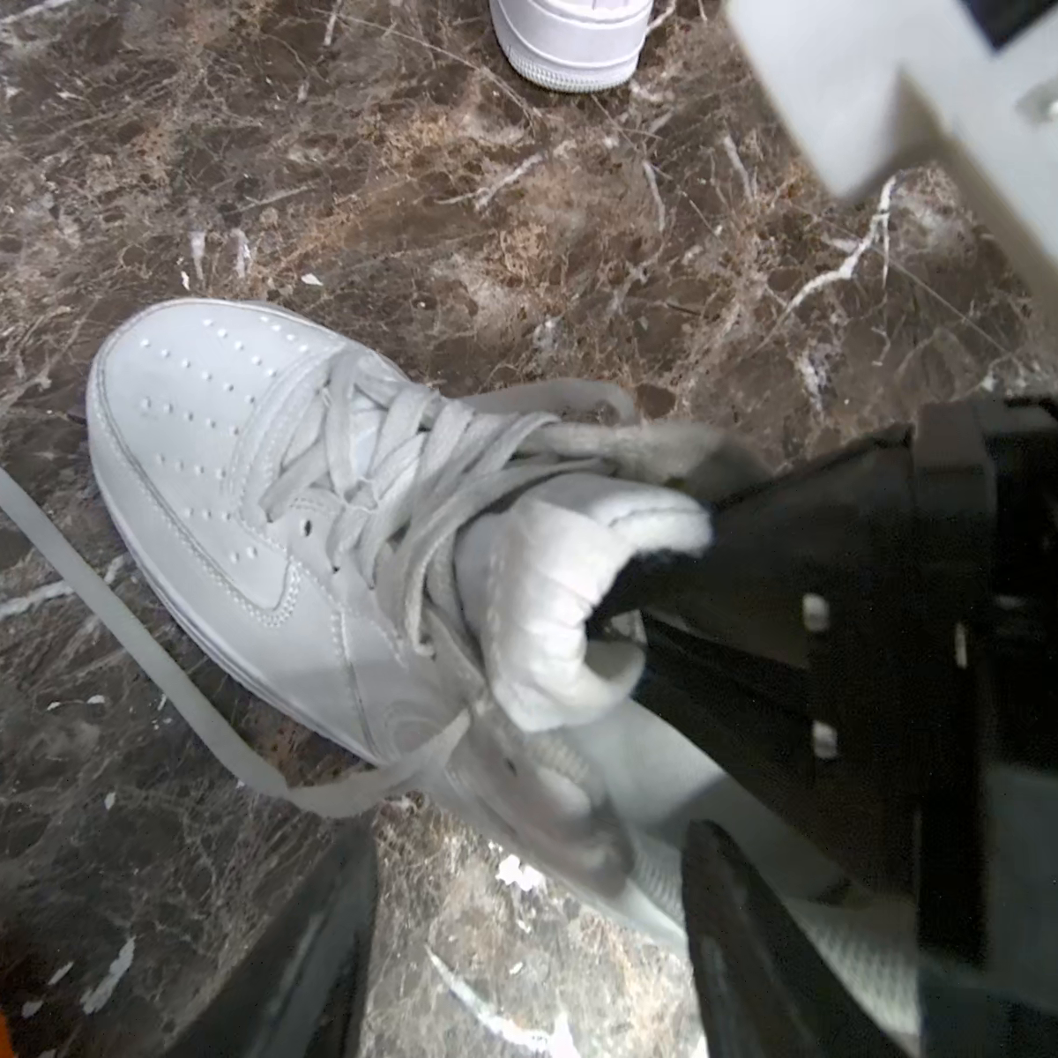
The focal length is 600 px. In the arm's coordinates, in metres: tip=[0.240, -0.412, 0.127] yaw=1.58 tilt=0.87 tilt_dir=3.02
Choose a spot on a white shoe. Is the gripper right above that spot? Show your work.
White shoe: pixel (572, 41)
Where the gripper would land: (468, 812)
Error right in the picture ~ 0.036 m
Error up in the picture ~ 0.313 m
Picture right, in the arm's axes = (cos(yaw), sin(yaw)) = (cos(1.58), sin(1.58)) = (-0.009, 1.000)
Picture up, in the arm's axes = (-sin(yaw), cos(yaw)) = (-1.000, -0.009)
Move = error right * picture right + error up * picture up = 0.036 * (-0.009, 1.000) + 0.313 * (-1.000, -0.009) = (-0.313, 0.033) m
Goal = tip + move = (0.240, -0.412) + (-0.313, 0.033) = (-0.073, -0.379) m
Distance to move = sqrt((-0.313)**2 + 0.033**2) = 0.315 m
Lined up (within 0.02 m)? 0.315 >= 0.02, so no
